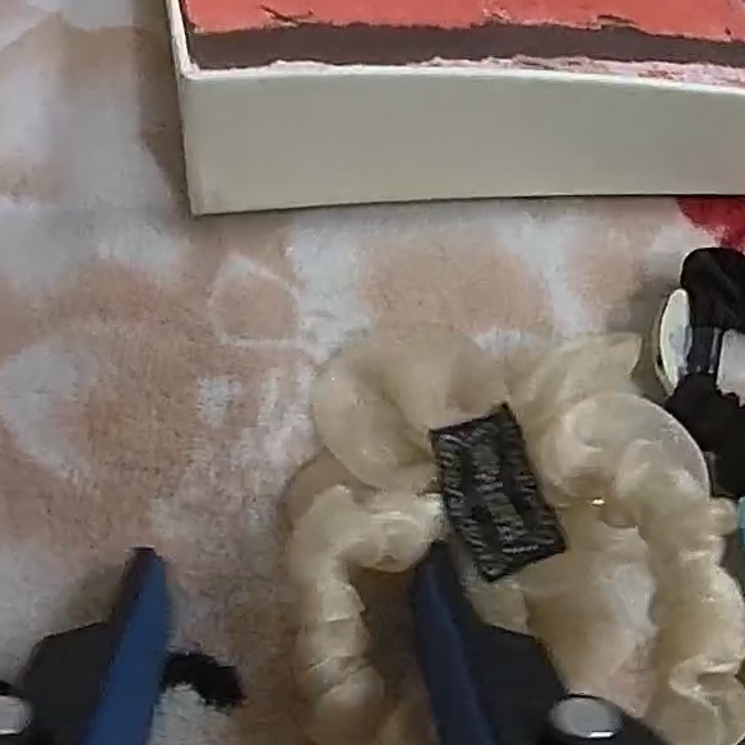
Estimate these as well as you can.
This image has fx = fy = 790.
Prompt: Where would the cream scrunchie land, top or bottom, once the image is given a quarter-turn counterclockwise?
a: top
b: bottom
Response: a: top

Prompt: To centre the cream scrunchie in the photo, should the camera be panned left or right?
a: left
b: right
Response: b: right

